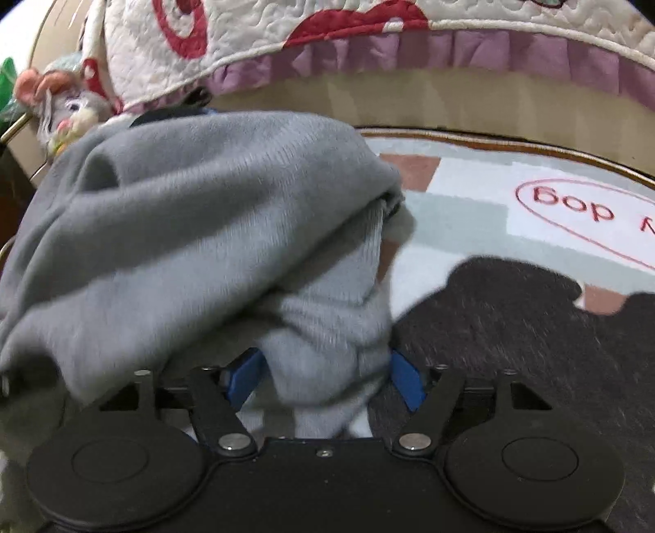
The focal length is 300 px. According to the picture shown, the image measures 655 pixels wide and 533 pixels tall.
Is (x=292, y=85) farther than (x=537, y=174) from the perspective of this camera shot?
Yes

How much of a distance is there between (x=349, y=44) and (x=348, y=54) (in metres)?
0.01

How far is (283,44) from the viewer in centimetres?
29.9

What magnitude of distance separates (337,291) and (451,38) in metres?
0.29

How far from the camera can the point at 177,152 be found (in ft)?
0.41

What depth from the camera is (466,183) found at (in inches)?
9.30

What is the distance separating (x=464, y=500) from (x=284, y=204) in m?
0.13

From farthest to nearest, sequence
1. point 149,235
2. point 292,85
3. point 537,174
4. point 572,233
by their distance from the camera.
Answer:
point 292,85
point 537,174
point 572,233
point 149,235

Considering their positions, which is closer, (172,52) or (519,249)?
(519,249)

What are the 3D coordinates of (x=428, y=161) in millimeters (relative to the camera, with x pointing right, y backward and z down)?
(104, -273, -121)

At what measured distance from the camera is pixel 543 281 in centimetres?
15.6

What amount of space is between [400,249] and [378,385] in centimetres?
10.2

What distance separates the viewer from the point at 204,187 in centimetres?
12.3

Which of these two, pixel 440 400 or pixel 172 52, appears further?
pixel 172 52

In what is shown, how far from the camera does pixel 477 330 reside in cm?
15.4

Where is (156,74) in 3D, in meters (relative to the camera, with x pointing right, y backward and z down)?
(-0.347, -0.446, -0.433)

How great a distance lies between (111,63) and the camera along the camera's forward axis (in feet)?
1.32

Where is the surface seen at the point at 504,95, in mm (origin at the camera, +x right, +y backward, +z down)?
(195, -235, -201)

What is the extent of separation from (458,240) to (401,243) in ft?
0.14

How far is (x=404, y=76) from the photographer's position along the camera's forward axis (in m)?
0.28

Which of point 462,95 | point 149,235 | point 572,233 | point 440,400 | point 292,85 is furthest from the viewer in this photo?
point 292,85

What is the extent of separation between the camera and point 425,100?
11.59 inches
